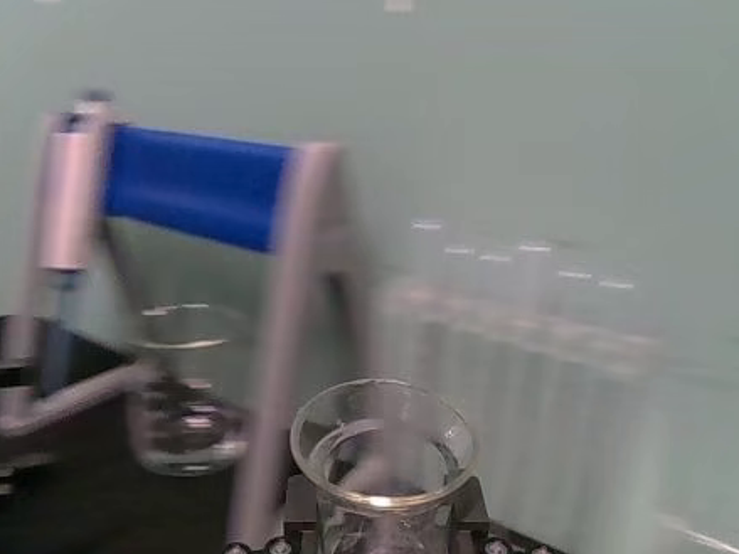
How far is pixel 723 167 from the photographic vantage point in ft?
1.149

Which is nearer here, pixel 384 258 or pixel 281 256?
pixel 281 256

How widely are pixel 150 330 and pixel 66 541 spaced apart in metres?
0.171

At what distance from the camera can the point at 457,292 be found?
401 mm

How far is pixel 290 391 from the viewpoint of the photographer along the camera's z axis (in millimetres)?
406

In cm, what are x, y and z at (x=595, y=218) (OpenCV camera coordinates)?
(13.3, -3.5, 39.5)

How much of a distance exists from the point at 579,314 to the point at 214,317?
1.017ft

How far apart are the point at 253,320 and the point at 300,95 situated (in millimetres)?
206

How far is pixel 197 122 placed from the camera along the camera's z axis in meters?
0.573

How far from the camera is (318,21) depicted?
0.477m

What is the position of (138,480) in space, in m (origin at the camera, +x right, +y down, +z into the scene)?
(-0.180, 0.159, 0.509)

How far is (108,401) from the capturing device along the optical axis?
0.620 meters

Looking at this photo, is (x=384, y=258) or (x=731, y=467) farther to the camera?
(x=384, y=258)

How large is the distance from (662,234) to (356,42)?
23.9 centimetres

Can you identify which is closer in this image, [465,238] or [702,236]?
[702,236]

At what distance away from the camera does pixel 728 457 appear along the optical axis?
1.255 ft

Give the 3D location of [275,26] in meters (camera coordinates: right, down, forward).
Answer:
(-0.071, -0.189, 0.501)

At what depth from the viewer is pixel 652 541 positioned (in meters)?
0.420

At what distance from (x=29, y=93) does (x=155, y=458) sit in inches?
17.39

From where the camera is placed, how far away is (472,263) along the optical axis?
0.387 meters

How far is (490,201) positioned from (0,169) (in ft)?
2.066
